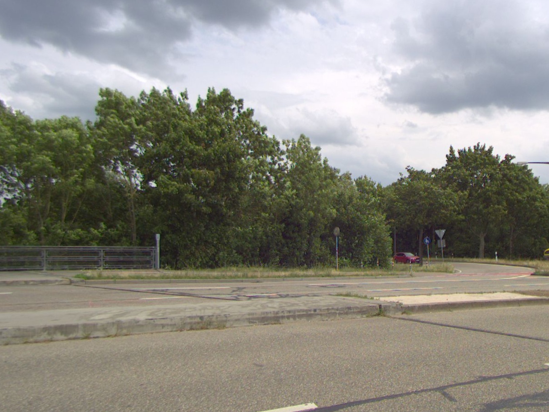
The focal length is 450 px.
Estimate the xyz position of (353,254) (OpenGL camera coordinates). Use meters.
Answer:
(5.90, -3.47, -33.19)

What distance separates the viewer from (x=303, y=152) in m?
27.3

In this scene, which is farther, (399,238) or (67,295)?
(399,238)

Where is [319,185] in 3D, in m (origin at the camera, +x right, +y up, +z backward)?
(2.75, 1.18, -26.94)

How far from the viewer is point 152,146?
25.3 m

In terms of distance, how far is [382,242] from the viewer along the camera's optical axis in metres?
36.5

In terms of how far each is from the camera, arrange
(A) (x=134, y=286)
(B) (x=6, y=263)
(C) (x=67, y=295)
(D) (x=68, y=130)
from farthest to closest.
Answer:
(B) (x=6, y=263)
(D) (x=68, y=130)
(A) (x=134, y=286)
(C) (x=67, y=295)

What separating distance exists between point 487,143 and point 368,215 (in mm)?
29857

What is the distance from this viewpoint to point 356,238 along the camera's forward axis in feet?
110

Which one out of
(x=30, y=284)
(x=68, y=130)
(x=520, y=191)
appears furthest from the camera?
(x=520, y=191)

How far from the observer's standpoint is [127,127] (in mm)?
23214

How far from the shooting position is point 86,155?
21.5m

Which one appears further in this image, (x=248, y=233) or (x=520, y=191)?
(x=520, y=191)

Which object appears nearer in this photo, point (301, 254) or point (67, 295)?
point (67, 295)

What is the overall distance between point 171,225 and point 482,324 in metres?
19.4

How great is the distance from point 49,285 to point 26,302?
5.74 m

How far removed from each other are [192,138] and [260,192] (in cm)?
440

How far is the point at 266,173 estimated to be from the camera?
29.4m

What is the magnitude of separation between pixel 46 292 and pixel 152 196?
10604 millimetres

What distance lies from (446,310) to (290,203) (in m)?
19.6

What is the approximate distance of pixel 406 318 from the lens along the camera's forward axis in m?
7.57

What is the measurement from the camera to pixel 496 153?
2159 inches

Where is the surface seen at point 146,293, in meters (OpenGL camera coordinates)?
(-3.44, -2.31, -12.83)
